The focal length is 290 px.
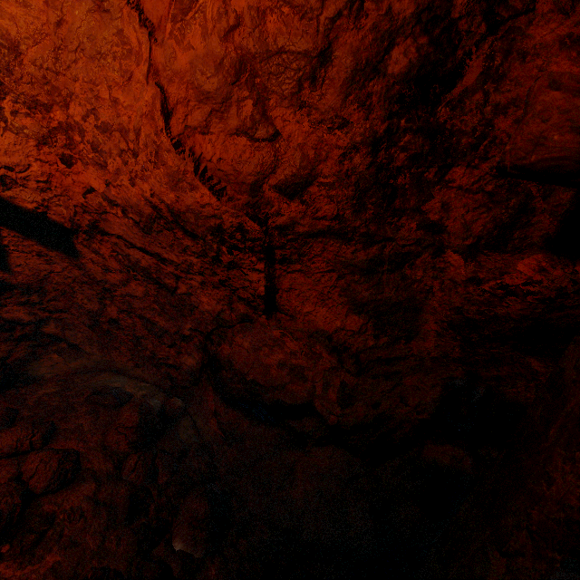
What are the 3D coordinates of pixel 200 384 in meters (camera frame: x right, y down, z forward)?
(-0.67, 0.72, 2.19)

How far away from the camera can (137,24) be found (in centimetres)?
146

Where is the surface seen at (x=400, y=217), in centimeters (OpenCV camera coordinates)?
(52, -35, 137)

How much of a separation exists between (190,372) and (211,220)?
1.30 m

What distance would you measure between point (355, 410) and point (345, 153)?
1.38 metres

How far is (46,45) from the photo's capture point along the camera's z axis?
1.64m

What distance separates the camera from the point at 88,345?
2.47 m

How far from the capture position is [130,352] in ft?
7.87

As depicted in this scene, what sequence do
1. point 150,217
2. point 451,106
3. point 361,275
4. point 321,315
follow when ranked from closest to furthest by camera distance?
point 451,106
point 361,275
point 321,315
point 150,217

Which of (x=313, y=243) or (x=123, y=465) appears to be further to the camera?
(x=123, y=465)

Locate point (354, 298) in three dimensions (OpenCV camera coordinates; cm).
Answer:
(34, 5, 154)

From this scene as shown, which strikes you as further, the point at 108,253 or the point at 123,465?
the point at 108,253

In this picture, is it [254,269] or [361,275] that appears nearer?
[361,275]

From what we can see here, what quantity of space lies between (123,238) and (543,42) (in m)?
2.35

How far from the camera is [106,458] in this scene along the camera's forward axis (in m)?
1.90

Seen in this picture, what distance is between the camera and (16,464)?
1703 mm

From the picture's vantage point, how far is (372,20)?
112cm

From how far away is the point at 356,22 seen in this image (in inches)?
44.7

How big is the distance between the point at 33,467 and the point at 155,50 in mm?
2354

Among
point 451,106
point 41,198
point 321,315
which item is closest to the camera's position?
point 451,106

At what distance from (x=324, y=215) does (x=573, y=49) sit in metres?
1.02

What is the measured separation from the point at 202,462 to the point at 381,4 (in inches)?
108

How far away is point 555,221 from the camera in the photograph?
1.14m
